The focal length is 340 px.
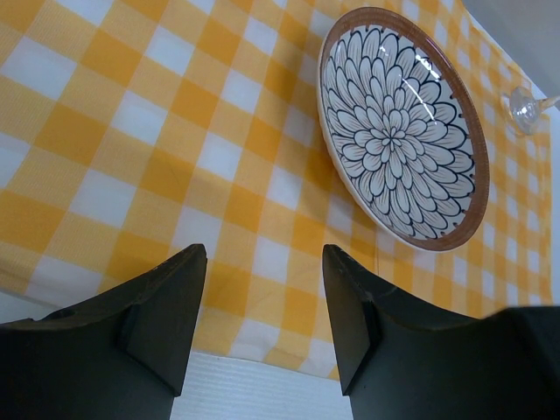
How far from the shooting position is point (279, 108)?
0.799 ft

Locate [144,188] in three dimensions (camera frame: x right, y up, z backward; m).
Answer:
(-0.074, 0.014, -0.183)

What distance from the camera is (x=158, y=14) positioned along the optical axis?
0.209 meters

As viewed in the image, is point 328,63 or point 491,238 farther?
point 491,238

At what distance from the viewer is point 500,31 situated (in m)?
0.527

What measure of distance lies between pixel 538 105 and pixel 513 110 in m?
0.097

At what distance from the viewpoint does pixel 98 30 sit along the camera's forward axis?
0.615ft

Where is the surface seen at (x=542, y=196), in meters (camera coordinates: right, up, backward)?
(0.346, 0.025, -0.451)

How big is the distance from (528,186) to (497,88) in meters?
0.134

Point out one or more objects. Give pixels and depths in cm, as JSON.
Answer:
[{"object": "flower-patterned plate", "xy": [402, 132], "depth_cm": 30.9}]

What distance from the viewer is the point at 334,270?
0.123 meters

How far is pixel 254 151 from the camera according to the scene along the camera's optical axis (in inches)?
8.85

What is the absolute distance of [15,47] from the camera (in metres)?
0.165

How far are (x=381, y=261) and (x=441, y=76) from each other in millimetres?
197

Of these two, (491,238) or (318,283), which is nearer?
(318,283)

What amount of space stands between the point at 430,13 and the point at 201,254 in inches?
15.49

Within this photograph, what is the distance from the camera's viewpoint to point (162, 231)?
0.594 feet

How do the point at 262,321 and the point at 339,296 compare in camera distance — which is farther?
the point at 262,321
